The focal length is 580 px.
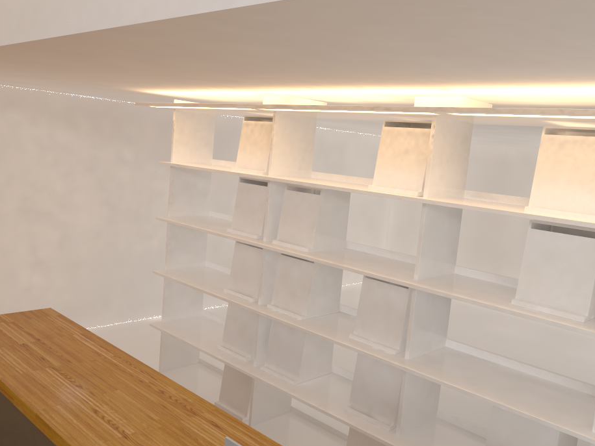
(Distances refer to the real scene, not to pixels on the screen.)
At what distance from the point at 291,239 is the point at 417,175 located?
2.53 ft

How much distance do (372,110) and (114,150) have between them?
9.71 feet

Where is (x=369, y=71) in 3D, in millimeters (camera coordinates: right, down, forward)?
(219, -461, 1744)

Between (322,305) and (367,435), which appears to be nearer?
(367,435)

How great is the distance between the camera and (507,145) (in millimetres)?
6231

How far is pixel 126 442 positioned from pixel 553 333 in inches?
193

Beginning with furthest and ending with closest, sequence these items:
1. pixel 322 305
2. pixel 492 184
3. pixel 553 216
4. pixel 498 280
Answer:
pixel 492 184 → pixel 322 305 → pixel 498 280 → pixel 553 216

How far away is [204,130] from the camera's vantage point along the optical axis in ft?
11.8

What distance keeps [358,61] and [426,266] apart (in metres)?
1.01

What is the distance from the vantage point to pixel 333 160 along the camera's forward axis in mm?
6441

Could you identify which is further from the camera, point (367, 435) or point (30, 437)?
point (367, 435)

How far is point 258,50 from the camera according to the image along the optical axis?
1.57 meters

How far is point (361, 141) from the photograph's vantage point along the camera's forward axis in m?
6.75

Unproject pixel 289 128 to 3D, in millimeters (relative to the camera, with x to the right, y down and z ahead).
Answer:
(-42, -475, 2891)

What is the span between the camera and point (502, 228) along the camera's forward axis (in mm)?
6299

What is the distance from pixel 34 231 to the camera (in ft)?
13.9

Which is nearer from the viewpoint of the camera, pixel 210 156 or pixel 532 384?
pixel 532 384

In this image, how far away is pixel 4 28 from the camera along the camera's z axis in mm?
1919

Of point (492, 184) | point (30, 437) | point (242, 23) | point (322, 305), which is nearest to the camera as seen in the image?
point (242, 23)

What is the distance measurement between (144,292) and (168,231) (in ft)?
5.42

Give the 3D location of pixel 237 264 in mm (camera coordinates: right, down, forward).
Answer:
(-326, 225, 3123)

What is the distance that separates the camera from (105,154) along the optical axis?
4540 mm

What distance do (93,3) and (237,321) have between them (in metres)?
1.99
